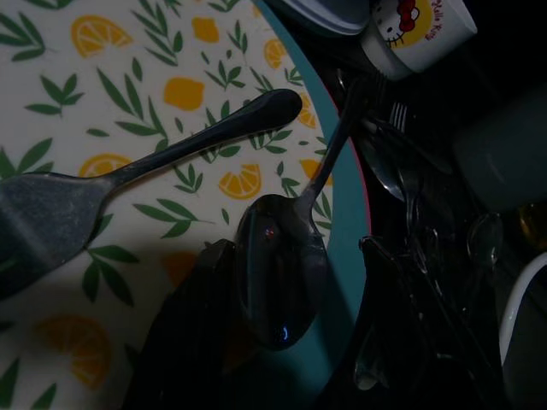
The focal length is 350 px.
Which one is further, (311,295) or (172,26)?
(172,26)

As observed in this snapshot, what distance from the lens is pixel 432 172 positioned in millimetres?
321

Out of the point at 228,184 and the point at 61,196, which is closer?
the point at 61,196

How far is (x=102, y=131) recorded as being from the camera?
0.116m

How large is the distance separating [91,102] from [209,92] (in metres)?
0.050

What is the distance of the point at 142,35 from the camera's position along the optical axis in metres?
0.141

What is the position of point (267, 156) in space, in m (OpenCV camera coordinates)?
(-0.004, -0.021, 0.157)

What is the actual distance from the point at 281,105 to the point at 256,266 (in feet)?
0.303

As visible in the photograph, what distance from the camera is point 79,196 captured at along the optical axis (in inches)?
3.93

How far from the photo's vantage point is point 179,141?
13.3 cm

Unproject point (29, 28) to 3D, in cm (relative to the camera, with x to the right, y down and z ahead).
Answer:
(-8.0, -5.7, 11.2)

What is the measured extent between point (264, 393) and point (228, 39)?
155 mm

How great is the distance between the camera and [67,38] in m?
0.120

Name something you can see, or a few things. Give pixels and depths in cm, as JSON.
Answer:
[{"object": "black-handled spatula", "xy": [171, 155], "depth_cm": 12.2}, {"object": "plate", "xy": [171, 52], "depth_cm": 14.7}, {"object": "metal spoon", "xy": [279, 283], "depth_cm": 10.7}]

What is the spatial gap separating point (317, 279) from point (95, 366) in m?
0.068

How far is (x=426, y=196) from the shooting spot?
27.2cm

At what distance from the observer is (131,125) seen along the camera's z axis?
12.3 cm
